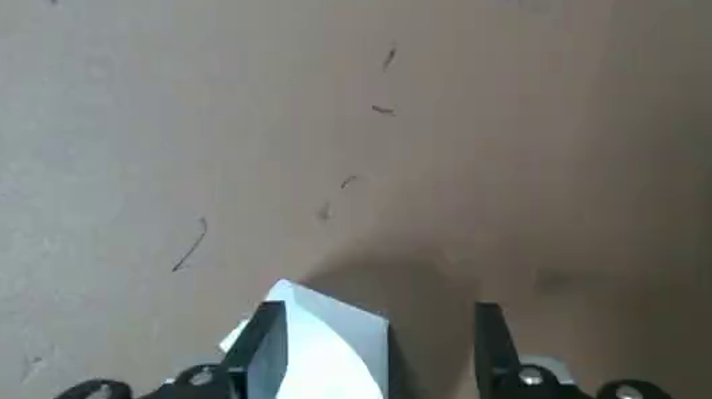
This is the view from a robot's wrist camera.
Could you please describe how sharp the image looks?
Slightly blurry and low in detail
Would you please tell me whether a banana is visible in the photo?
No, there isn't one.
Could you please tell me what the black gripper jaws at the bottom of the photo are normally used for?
They are normally used for grasping and holding objects.
Left or right of the claw is the point at (333, 368)? Return JSON.
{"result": "left"}
